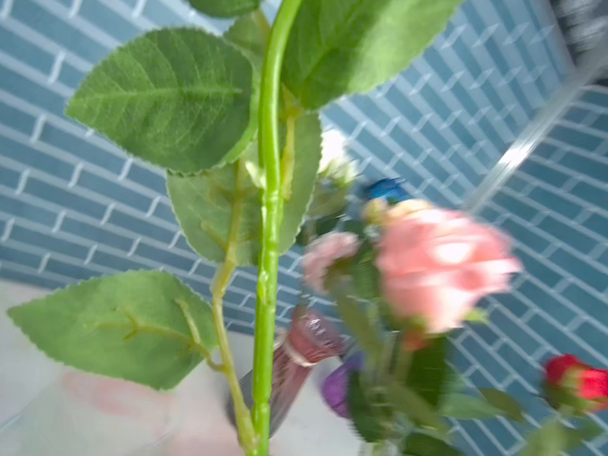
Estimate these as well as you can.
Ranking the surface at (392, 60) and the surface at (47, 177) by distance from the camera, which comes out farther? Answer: The surface at (47, 177), I'd say.
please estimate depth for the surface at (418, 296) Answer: It's roughly 0.174 metres from the lens.
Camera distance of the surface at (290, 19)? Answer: About 0.081 metres from the camera.
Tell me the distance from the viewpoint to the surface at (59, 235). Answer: The surface at (59, 235) sits about 0.529 metres away.
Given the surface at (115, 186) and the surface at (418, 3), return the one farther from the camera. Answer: My answer is the surface at (115, 186).
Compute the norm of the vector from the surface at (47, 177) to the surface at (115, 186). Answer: Around 0.094 metres, point to point.
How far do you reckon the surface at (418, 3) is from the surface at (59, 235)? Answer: Estimated: 0.622 metres.
